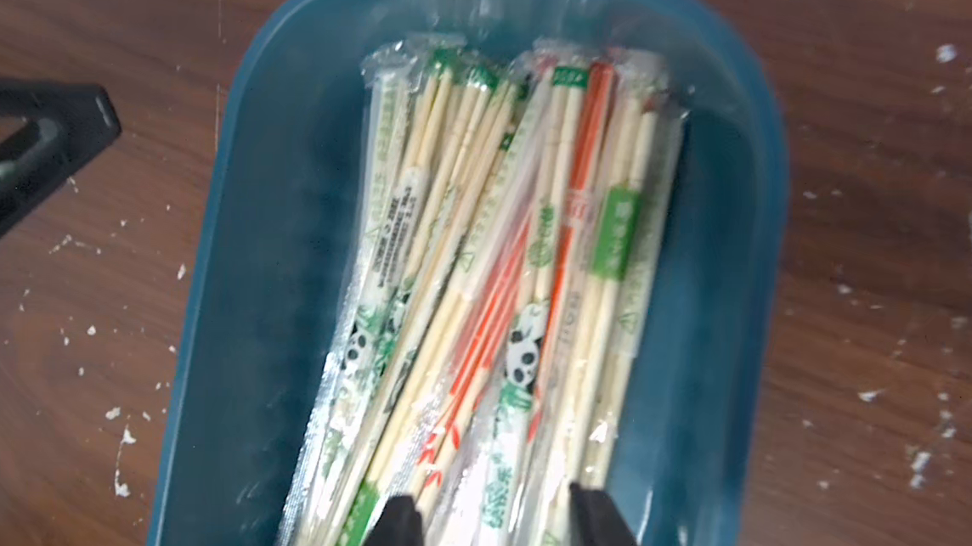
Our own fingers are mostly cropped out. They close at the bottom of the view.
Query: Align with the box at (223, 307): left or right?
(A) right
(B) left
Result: B
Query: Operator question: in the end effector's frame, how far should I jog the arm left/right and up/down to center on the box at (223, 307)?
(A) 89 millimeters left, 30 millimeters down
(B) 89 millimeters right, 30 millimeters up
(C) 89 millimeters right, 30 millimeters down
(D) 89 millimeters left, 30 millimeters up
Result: A
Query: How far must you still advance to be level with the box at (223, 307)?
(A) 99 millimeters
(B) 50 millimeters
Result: A
